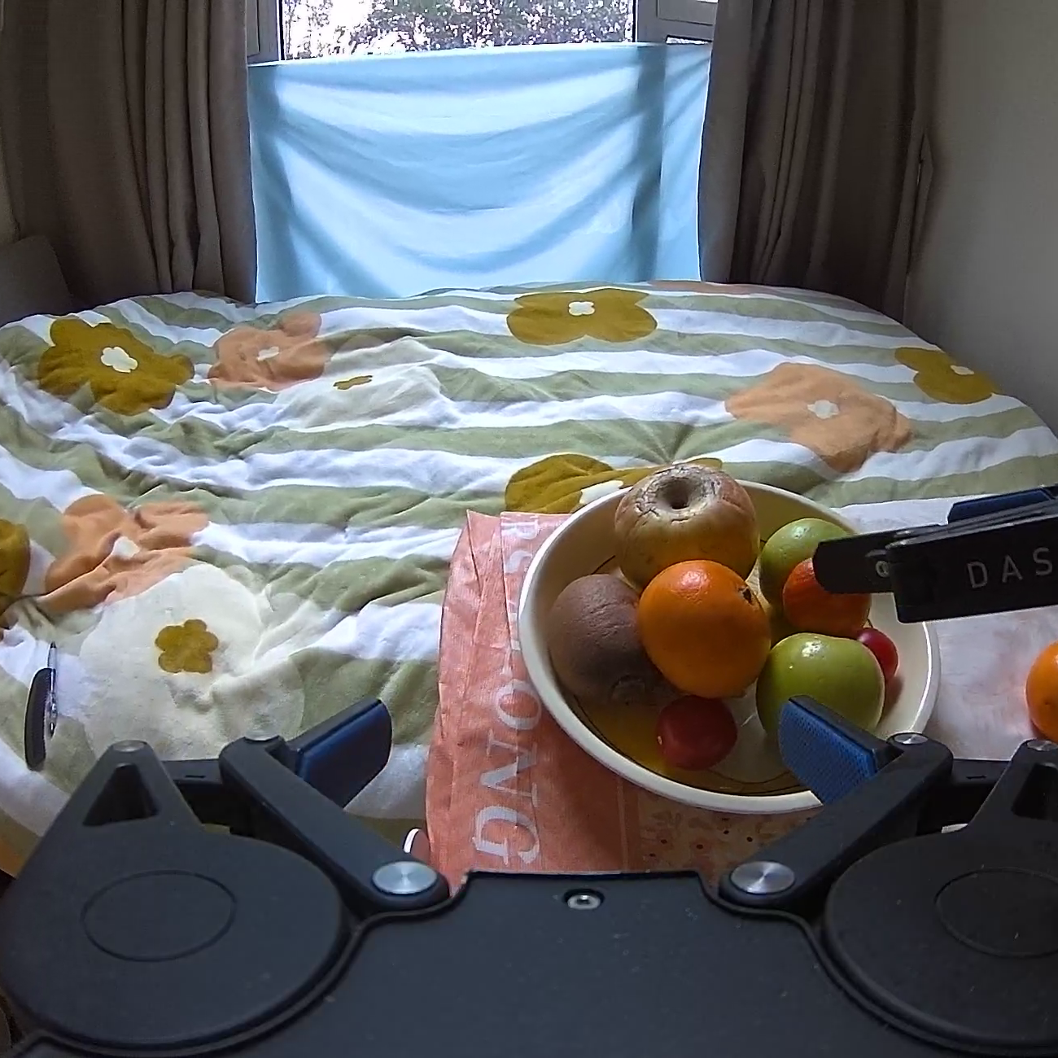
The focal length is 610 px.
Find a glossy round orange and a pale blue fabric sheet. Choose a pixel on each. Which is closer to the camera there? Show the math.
Glossy round orange: pixel (702, 622), depth: about 22.1 cm
Pale blue fabric sheet: pixel (422, 170), depth: about 118.1 cm
Comparison: 22.1 < 118.1
Answer: glossy round orange
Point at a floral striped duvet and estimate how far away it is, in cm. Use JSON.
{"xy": [223, 501], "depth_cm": 69.4}
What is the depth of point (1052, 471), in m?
0.697
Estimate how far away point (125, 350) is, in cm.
81.0
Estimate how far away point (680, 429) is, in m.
0.800
